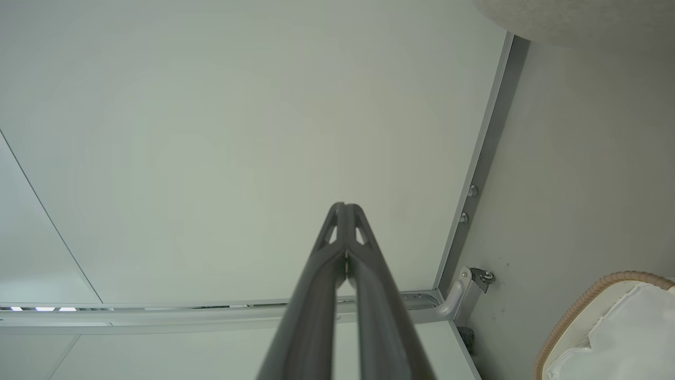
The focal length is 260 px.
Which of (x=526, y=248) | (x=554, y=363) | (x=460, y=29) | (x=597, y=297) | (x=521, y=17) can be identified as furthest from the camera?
(x=526, y=248)

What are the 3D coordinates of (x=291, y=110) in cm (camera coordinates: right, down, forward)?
(-10.5, -18.5, 60.7)

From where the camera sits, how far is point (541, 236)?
56.7cm

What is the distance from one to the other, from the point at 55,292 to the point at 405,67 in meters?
1.250

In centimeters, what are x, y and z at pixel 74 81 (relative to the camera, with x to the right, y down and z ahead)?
(-57.5, -23.8, 53.8)

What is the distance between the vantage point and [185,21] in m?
0.509

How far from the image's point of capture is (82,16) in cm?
48.6

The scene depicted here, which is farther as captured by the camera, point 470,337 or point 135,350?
point 470,337

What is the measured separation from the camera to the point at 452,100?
0.620 metres

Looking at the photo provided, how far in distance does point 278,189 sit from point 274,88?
0.259 metres

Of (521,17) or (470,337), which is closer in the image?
(521,17)

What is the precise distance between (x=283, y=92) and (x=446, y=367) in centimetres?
82.6

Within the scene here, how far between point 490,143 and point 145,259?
1.089 m

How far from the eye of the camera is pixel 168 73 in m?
0.550

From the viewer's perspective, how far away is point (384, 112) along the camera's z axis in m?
0.624

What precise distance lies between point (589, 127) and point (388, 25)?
0.430 metres

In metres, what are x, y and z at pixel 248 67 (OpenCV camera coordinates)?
(-0.192, -0.265, 0.557)

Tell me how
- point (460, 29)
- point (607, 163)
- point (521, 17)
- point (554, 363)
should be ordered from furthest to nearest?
point (460, 29) → point (607, 163) → point (554, 363) → point (521, 17)

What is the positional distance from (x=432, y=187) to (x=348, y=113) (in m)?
0.320

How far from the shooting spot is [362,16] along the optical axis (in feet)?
1.728

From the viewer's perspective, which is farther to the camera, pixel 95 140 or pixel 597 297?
pixel 95 140

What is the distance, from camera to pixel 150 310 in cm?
84.7

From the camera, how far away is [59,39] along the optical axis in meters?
0.499
